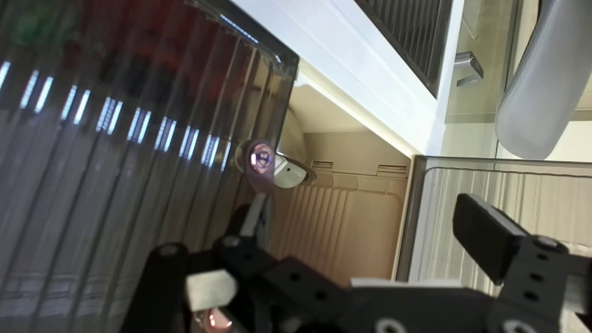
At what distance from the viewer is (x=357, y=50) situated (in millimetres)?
240

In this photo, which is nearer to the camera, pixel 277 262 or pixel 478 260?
pixel 277 262

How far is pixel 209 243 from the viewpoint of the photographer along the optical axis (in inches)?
6.28

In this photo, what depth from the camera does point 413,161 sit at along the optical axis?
329 mm

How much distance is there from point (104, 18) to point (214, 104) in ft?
0.177

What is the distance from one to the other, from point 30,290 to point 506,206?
1.037 ft

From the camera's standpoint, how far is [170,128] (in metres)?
0.146

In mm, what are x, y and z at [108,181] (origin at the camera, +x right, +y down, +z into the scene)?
(-71, 6, 129)

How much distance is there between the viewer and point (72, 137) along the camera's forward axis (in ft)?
0.394

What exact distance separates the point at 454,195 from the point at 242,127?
225 mm

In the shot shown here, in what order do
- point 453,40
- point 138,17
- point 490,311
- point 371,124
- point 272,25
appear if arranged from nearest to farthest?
point 490,311 < point 138,17 < point 272,25 < point 371,124 < point 453,40

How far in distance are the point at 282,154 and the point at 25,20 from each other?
0.254 m

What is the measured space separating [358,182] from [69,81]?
33.5 cm

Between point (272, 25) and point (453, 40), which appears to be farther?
point (453, 40)

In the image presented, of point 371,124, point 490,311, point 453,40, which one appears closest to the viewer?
point 490,311

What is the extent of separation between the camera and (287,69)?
18.9cm

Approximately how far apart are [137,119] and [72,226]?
46 millimetres

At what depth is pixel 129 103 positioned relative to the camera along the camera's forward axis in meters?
0.134

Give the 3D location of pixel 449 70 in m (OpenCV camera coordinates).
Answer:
(0.161, -0.100, 0.355)

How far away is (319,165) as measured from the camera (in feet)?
1.493

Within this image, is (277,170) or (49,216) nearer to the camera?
(49,216)

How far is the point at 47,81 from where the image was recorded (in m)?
0.114

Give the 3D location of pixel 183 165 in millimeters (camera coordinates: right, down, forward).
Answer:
(-50, 0, 151)
